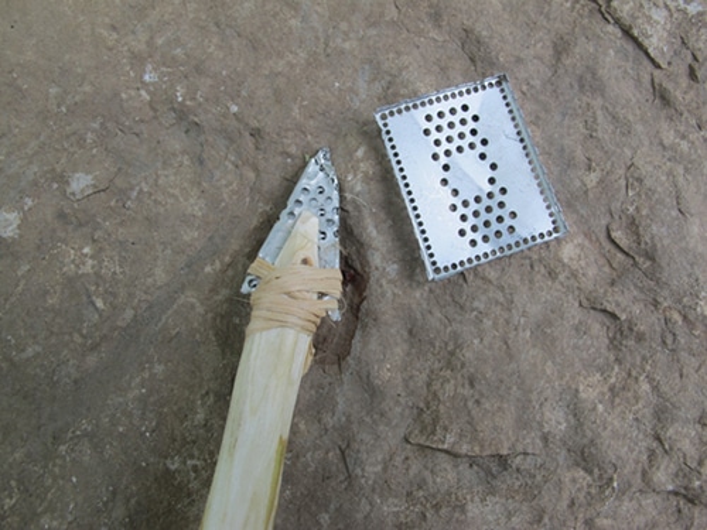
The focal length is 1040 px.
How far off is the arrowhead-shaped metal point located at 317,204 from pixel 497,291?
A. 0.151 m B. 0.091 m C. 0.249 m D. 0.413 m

B.

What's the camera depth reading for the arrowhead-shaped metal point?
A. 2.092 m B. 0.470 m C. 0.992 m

B.

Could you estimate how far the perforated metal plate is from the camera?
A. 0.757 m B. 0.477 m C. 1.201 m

B.

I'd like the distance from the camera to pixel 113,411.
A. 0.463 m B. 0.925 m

A.

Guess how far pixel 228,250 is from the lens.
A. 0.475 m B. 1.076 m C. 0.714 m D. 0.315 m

A.

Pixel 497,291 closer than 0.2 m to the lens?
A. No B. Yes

A.

